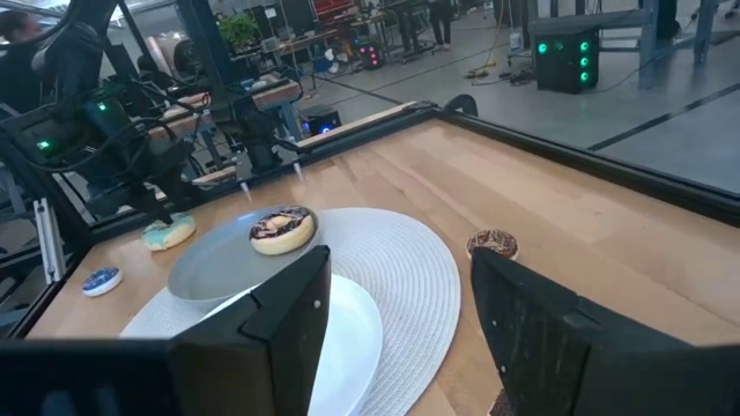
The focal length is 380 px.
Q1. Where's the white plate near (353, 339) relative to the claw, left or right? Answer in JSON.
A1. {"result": "left"}

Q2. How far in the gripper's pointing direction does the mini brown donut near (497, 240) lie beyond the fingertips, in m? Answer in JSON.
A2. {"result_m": 0.233}

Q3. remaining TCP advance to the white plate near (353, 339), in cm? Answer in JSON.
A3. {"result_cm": 15.4}

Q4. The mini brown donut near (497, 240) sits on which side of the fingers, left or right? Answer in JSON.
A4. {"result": "right"}

